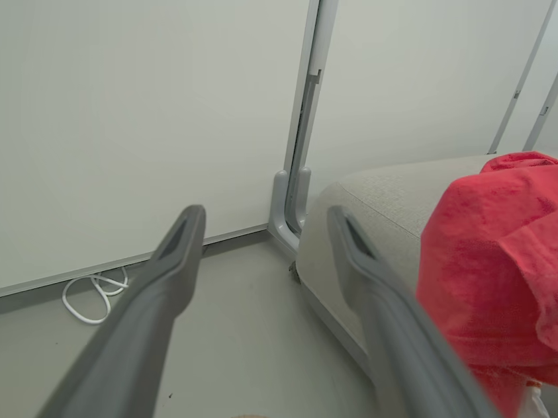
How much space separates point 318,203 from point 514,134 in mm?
1211

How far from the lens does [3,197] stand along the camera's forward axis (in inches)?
21.12

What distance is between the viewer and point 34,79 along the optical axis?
0.481 meters

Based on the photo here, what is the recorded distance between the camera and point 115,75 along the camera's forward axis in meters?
0.539

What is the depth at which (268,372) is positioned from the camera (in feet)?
2.052

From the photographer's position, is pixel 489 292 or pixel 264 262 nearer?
pixel 489 292

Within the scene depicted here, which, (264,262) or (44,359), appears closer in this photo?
(44,359)

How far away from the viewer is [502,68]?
1.174m

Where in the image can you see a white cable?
(92, 291)

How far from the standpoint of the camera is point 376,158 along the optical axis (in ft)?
3.445

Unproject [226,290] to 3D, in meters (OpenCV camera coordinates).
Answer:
(-0.127, 0.196, 0.791)

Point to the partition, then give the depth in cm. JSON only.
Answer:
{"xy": [52, 128], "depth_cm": 52.6}

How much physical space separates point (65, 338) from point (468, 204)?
724 millimetres

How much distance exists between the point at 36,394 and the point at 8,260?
0.243 m

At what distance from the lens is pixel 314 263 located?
2.085ft

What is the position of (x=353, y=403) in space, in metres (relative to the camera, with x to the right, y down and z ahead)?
(0.134, 0.349, 0.592)

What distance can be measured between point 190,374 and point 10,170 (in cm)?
47.1

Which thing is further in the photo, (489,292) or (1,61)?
(1,61)

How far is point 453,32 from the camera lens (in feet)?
3.059
